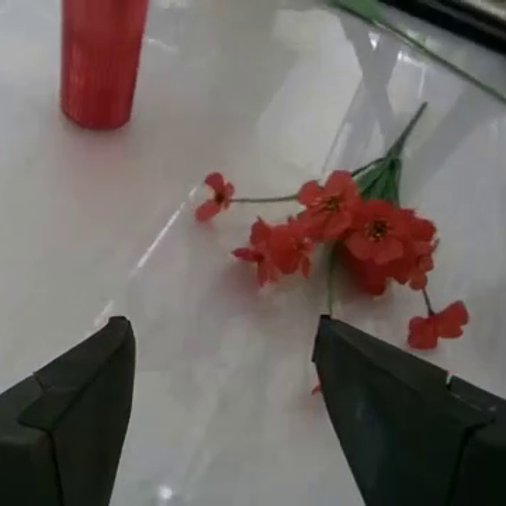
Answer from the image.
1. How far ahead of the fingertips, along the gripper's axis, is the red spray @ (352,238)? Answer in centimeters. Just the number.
13.8
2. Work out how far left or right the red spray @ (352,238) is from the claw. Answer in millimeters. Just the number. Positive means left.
-78
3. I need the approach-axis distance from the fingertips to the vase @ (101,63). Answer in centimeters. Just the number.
21.3
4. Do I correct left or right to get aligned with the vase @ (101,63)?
left
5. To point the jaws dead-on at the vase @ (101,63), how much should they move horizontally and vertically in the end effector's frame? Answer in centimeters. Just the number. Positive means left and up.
6.4, 7.2
